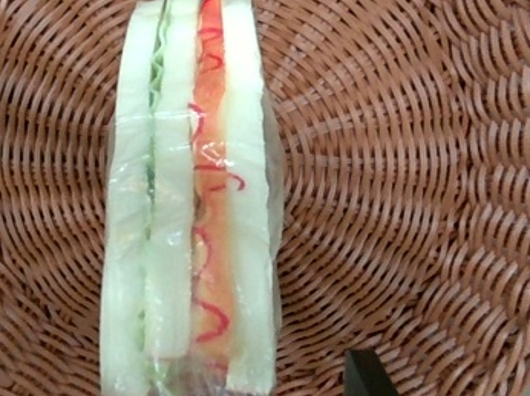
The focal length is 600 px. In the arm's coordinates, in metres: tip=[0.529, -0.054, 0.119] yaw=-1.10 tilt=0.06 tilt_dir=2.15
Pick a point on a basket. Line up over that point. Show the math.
Basket: pixel (437, 54)
Going straight down, the gripper lands at: (174, 358)
Offset right in the image ≈ 0.099 m
Offset up in the image ≈ 0.083 m
Image right, in the arm's axes = (cos(yaw), sin(yaw)) = (cos(-1.10), sin(-1.10)) = (0.454, -0.891)
Image up, in the arm's axes = (-sin(yaw), cos(yaw)) = (0.891, 0.454)
Move = offset right × image right + offset up × image up = 0.099 × (0.454, -0.891) + 0.083 × (0.891, 0.454) = (0.119, -0.051) m
New position = tip + move = (0.529, -0.054) + (0.119, -0.051) = (0.648, -0.105) m
Distance to move = √(0.119² + (-0.051)²) = 0.129 m
Lined up before the move (within 0.02 m)? 0.129 ≥ 0.02, so no
